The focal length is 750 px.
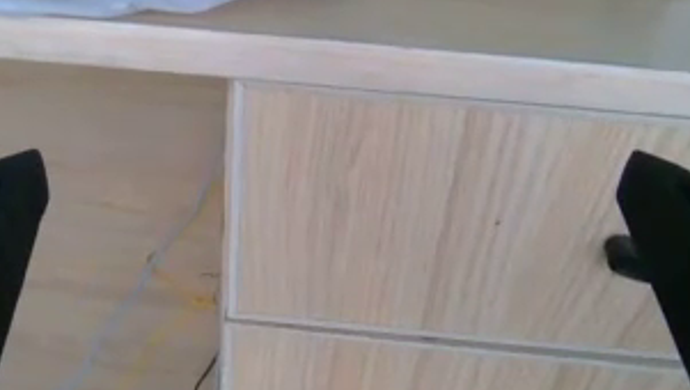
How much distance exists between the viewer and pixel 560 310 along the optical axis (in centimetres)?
33.1

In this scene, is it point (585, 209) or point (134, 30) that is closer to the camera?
point (134, 30)

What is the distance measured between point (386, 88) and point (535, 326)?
0.453ft

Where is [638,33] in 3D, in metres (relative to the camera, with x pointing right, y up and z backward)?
(0.109, 0.060, -0.289)

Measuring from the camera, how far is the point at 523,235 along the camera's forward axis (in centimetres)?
30.9

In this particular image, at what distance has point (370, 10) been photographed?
0.284 meters

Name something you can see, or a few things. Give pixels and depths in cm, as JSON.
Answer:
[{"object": "drawer fronts", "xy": [514, 214], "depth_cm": 30.3}]

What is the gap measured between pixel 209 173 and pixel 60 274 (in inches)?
10.34

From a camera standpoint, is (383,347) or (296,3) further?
(383,347)

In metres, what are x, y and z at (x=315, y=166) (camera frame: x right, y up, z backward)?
(-0.013, 0.011, -0.293)

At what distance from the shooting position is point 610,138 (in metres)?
0.281

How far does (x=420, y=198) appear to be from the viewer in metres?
0.300

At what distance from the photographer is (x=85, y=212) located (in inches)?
33.74

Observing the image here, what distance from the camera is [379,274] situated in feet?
1.064

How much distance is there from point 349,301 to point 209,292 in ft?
2.045

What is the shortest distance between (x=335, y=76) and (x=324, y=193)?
5.6cm

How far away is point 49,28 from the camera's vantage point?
25.2cm

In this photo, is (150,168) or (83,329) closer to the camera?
(150,168)
